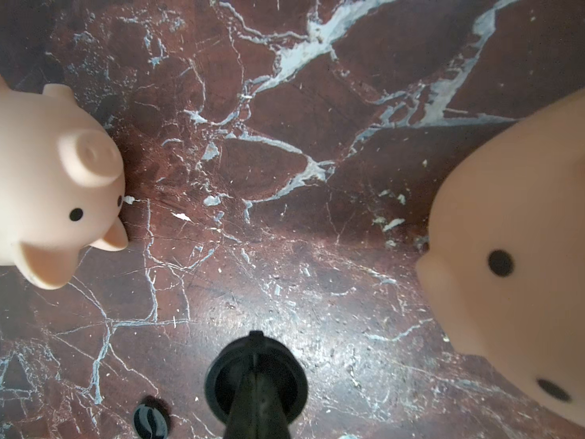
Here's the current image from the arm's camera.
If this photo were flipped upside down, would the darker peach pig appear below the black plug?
yes

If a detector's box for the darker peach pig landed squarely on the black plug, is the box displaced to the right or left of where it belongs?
left

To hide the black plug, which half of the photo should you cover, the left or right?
left

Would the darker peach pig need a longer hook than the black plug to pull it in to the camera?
no

